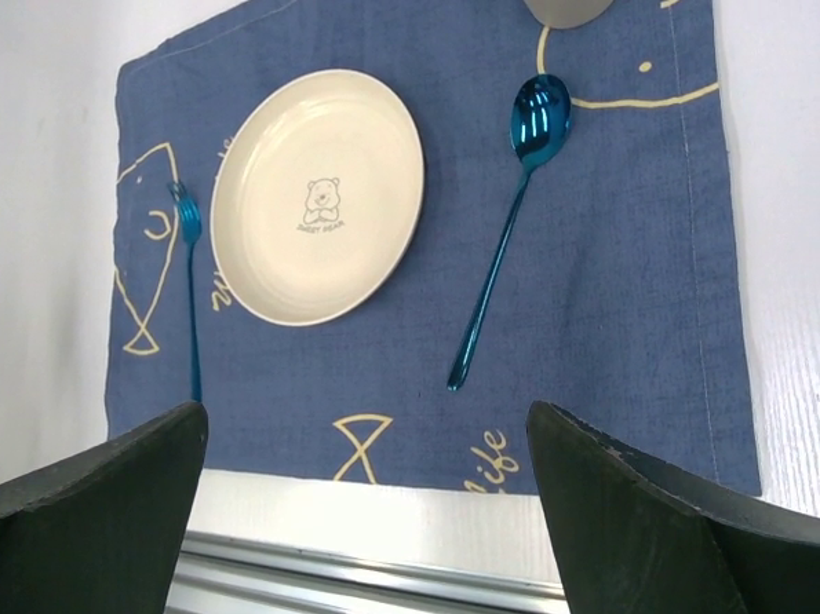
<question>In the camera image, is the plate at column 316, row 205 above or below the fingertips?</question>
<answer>In the camera image, the plate at column 316, row 205 is above the fingertips.</answer>
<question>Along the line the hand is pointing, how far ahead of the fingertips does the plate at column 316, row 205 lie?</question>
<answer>Moving straight along its axis, the tool tip reaches the level of the plate after 28.2 centimetres.</answer>
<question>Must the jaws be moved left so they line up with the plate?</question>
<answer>Yes</answer>
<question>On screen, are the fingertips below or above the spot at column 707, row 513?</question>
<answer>The fingertips appear above the spot at column 707, row 513 in the frame.</answer>
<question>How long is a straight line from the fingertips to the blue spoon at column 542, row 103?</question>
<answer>The distance from the fingertips to the blue spoon at column 542, row 103 is 27.1 centimetres.</answer>
